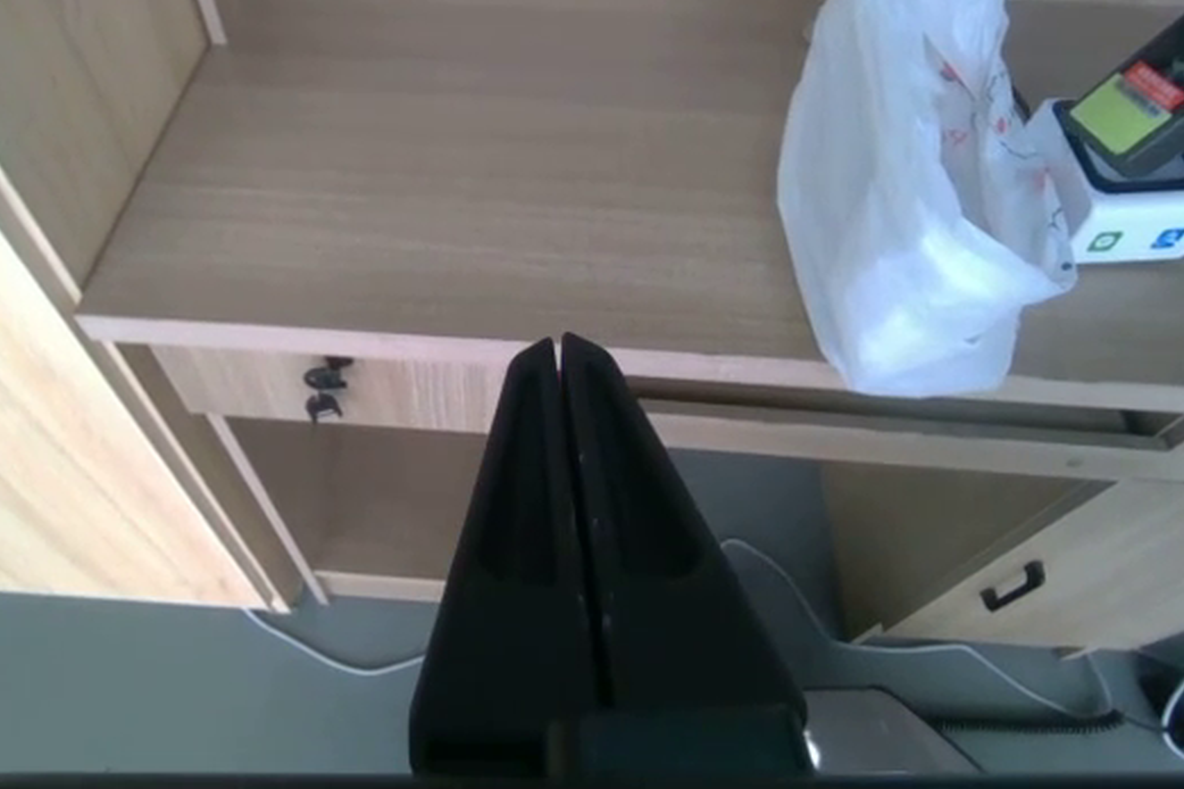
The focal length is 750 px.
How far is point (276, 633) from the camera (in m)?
1.128
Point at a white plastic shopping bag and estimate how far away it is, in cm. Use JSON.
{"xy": [905, 178], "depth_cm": 40.5}
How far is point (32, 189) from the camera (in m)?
0.466
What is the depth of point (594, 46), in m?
0.704
